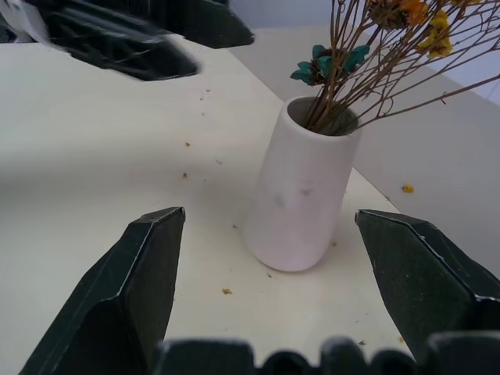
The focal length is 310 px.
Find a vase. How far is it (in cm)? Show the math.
Location: (289, 226)
Edges: (260, 172), (342, 198)
Size in the image = sqrt((342 - 260)**2 + (198 - 172)**2) = 86 px
True size ~ 6.6 cm
Distance = focal length * true size / size in the image = 310 * 6.6 / 86 = 23.8 cm
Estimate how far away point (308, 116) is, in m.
0.221
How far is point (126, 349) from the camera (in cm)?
6.2
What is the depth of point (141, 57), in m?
0.121
